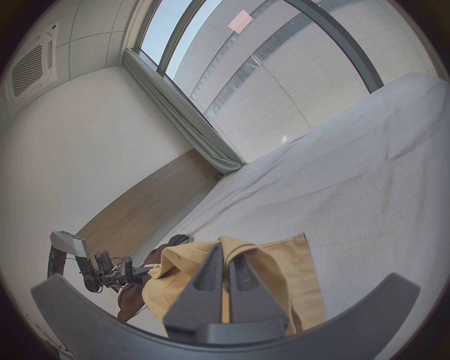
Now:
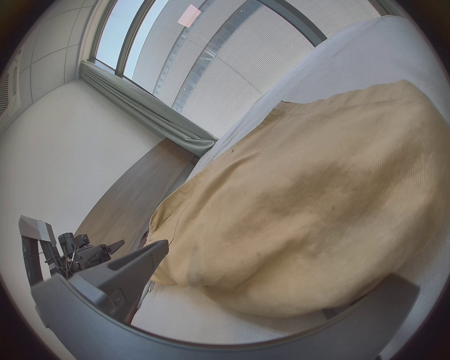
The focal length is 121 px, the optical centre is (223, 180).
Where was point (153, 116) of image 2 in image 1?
[186, 125]
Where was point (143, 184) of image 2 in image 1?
[163, 191]
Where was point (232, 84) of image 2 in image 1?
[272, 112]
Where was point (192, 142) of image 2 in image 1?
[219, 160]
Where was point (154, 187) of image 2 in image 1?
[172, 196]
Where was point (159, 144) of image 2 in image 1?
[187, 153]
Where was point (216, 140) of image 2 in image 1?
[243, 164]
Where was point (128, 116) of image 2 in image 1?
[163, 116]
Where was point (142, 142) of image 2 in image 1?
[171, 147]
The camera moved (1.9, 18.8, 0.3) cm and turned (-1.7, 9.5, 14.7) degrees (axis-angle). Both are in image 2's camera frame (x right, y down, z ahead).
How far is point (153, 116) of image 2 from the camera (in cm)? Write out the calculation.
In image 1: (186, 125)
Lens distortion: too large to triangulate
Estimated depth ≈ 102.4 cm
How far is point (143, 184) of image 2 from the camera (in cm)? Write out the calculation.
In image 1: (163, 191)
Lens distortion: too large to triangulate
Estimated depth ≈ 88.4 cm
